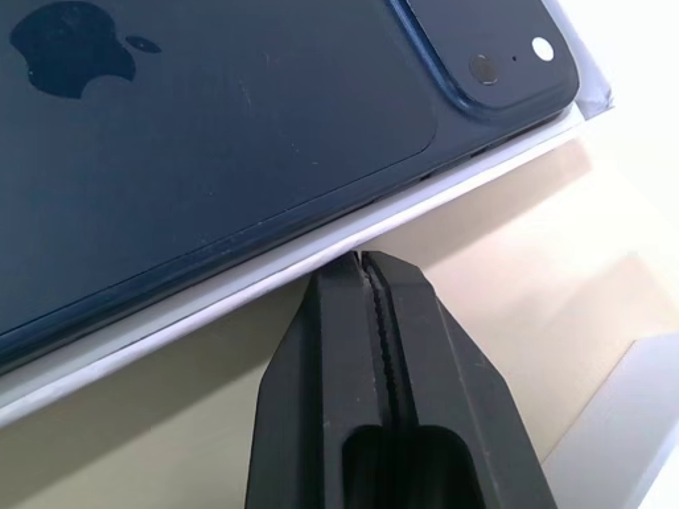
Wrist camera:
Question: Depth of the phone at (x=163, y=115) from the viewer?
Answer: I'd say 8 cm.

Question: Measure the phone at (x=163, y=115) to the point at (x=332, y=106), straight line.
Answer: That's roughly 3 cm.

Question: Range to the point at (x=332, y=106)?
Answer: 9 cm from the camera.

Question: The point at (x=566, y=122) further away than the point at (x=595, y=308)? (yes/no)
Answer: no

